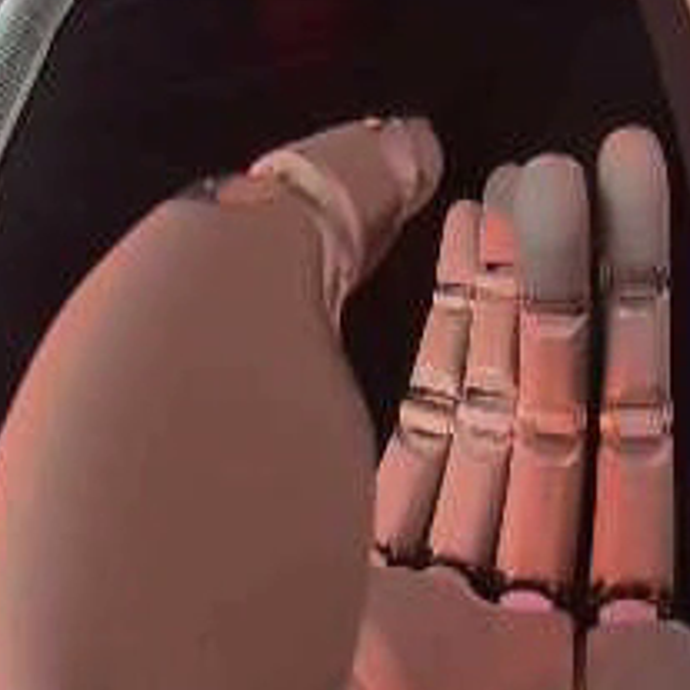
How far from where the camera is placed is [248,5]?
0.927 meters

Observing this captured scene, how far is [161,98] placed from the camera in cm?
94.5

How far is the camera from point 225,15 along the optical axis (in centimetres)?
94.8

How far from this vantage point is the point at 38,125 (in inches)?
43.88

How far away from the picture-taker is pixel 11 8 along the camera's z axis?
1.112m

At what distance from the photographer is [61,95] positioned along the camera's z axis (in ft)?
3.649

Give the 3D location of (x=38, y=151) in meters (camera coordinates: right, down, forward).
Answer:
(-0.887, -0.434, 1.074)

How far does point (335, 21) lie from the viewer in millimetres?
824

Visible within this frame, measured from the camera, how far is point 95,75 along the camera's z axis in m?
1.072

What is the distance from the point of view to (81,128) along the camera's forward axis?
1.028m
